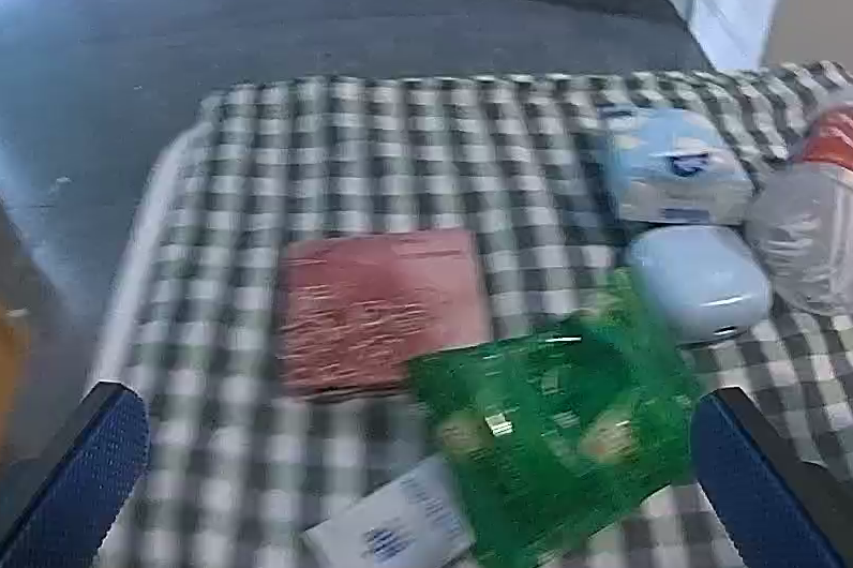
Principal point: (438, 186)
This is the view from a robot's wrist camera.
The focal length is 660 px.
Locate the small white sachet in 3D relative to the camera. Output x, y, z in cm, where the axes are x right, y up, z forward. -0.9, -9.7, 17.1
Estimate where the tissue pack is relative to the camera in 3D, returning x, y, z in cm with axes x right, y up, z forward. 9.3, 1.3, 22.6
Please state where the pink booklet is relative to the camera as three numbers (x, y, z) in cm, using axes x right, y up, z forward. -1.3, -3.7, 22.7
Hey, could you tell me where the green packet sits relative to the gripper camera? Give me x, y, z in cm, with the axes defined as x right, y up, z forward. 3.6, -6.4, 16.5
